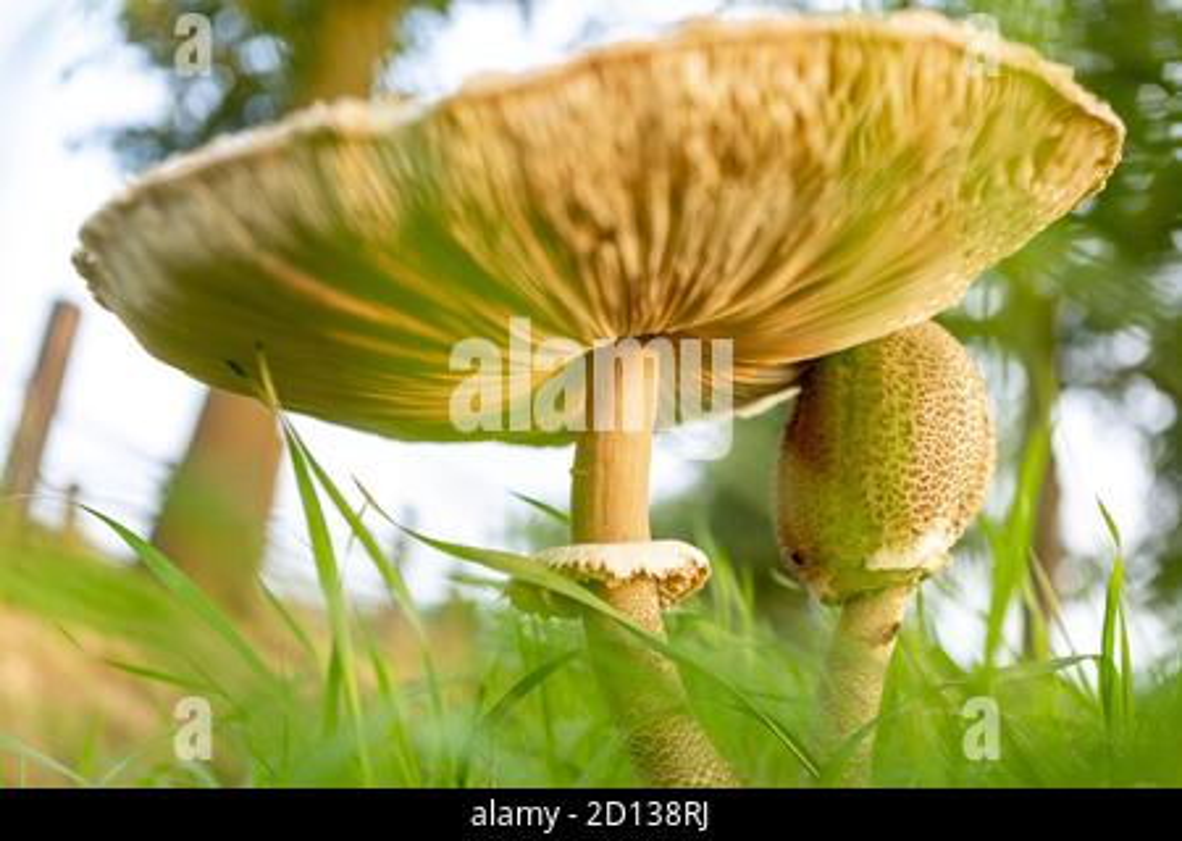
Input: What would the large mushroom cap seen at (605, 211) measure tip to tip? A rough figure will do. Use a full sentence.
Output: The actual length of the large mushroom cap seen at (605, 211) is close to 18 cm.
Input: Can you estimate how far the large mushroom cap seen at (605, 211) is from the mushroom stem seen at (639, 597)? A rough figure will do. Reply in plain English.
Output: Straight-line distance, the mushroom stem seen at (639, 597) to the large mushroom cap seen at (605, 211): 10 cm.
